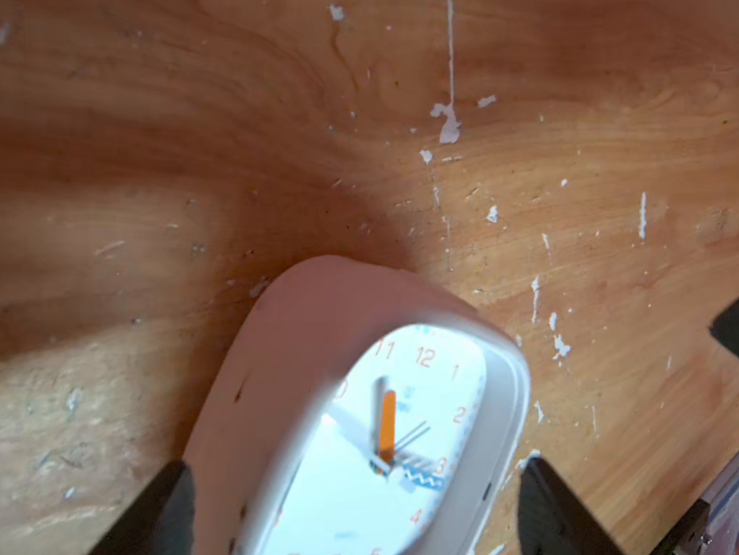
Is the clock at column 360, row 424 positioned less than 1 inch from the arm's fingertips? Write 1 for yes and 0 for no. 0
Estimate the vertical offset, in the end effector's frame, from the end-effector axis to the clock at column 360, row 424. down by 42 mm
